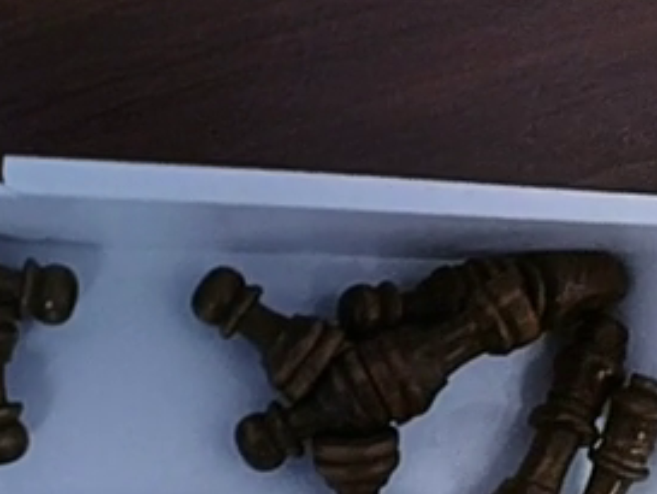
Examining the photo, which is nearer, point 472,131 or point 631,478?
point 631,478

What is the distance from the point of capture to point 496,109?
187 millimetres

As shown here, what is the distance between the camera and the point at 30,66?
0.154m

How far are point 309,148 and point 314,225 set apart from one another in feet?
0.124

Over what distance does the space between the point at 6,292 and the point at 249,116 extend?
0.062 meters

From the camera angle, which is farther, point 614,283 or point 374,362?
point 614,283

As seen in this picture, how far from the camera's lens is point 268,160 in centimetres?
16.7

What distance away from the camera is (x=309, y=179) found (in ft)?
0.405

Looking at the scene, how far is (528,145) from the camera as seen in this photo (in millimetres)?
188

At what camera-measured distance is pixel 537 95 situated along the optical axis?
19.2cm

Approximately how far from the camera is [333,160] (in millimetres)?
172

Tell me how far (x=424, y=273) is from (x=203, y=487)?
6.2 centimetres

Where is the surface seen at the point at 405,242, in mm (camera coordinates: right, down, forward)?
(14, -1, 152)

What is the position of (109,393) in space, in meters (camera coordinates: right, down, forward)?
(-0.040, 0.027, 0.145)

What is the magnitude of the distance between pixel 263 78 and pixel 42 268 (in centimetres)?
6.3

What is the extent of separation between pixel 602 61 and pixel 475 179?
0.176ft

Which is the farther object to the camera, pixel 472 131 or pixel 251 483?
pixel 472 131

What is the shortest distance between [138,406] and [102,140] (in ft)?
0.173

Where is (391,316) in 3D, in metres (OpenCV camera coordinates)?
(0.012, 0.013, 0.151)

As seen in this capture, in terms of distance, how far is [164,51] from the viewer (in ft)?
0.538

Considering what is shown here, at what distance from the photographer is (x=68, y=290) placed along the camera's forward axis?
0.137 metres
